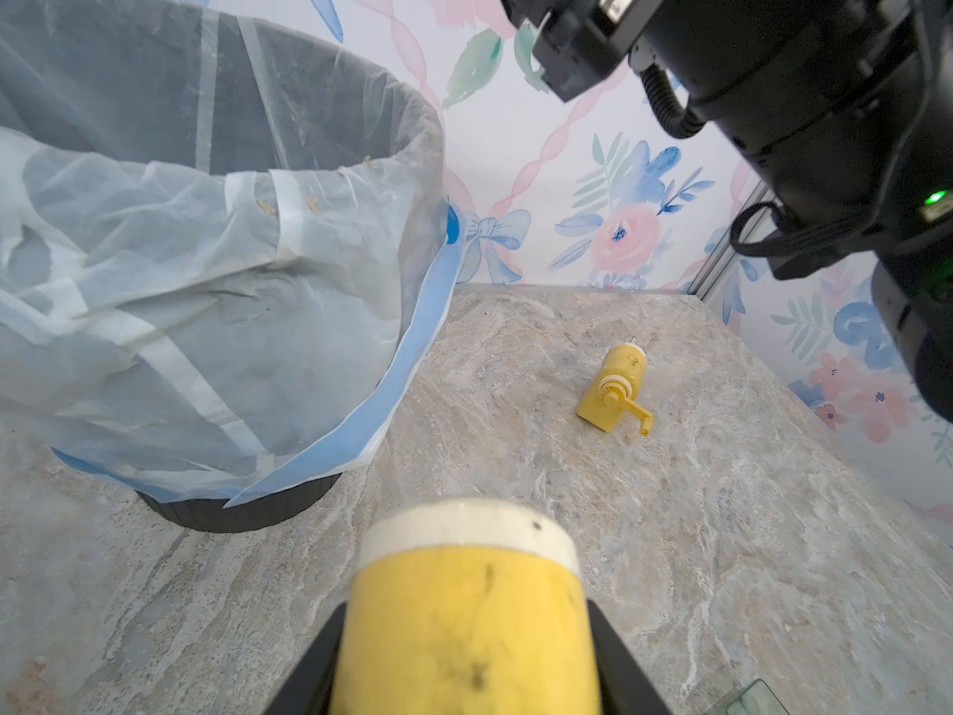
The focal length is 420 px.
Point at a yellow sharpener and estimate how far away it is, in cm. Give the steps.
Position in the image: (612, 395)
Edges: (607, 432), (646, 360)
Size in the image = sqrt((646 - 607)**2 + (432 - 360)**2) = 82 px
Physical size ~ 9.0 cm
Depth = focal length * physical size / size in the image = 420 * 9.0 / 82 = 46.1 cm
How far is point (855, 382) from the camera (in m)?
0.65
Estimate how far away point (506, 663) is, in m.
0.06
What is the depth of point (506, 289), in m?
0.67
